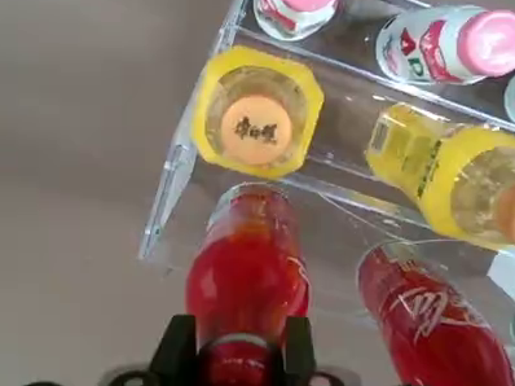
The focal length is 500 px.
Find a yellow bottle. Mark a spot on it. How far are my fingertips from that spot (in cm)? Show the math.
Where the fingertips would meet: at (242, 342), depth ≈ 15.6 cm
Yellow bottle: at (478, 181), depth ≈ 24.5 cm
Forward = object depth − fingertip depth = 24.5 − 15.6 = 8.9 cm
Right of the fingertips ≈ 11.1 cm
Down from the fingertips ≈ -4.9 cm
Straight-line distance = √(forward² + right² + down²) = √(8.9² + 11.1² + (-4.9)²) = 15.0 cm
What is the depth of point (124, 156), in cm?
51.4
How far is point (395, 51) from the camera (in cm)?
42.7
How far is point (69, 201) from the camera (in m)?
0.52
